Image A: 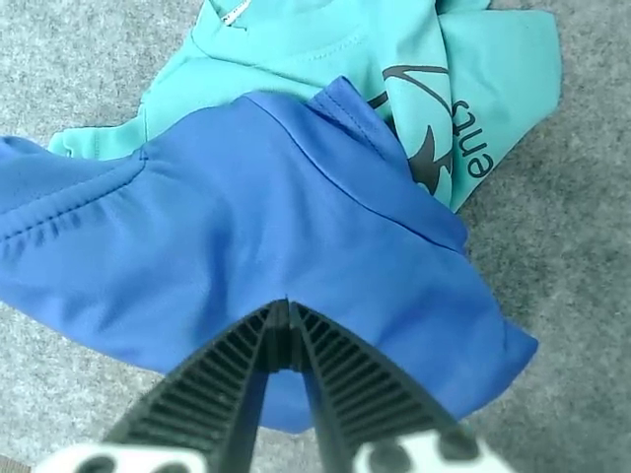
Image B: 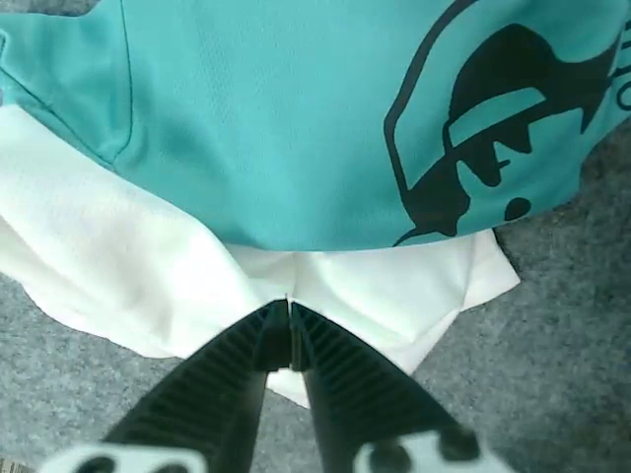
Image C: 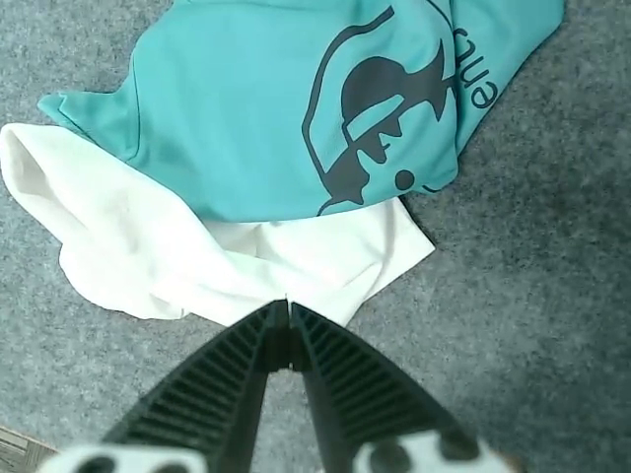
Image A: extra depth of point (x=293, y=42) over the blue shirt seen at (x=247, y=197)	3.5 cm
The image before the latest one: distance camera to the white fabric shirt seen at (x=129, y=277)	13.4 cm
